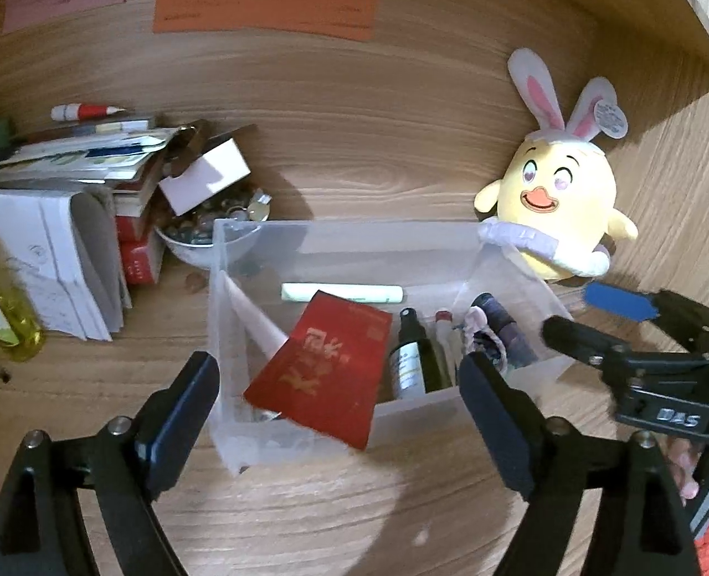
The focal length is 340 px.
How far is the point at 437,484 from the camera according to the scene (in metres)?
0.199

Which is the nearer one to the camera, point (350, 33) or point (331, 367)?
point (331, 367)

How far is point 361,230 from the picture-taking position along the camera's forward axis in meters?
0.274

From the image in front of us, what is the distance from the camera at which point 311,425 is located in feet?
0.409

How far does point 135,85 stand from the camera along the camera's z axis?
0.735 ft

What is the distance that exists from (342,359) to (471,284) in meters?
0.221

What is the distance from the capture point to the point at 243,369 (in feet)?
0.733

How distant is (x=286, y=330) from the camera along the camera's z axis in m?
0.274

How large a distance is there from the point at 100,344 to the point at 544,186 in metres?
0.457

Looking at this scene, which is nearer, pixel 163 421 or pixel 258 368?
pixel 163 421

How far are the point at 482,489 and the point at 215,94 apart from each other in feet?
1.293

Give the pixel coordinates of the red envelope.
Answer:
(325, 369)

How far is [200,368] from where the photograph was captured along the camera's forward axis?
9.5 centimetres

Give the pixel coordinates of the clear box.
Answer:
(339, 238)

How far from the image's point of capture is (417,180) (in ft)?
1.298

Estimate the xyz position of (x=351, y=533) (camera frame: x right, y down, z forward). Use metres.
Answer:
(0.000, 0.150, 0.167)

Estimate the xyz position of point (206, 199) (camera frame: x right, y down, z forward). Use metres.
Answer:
(-0.121, -0.072, 0.254)

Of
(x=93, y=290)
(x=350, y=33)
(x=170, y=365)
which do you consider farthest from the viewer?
(x=350, y=33)

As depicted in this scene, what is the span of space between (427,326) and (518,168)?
0.748 feet
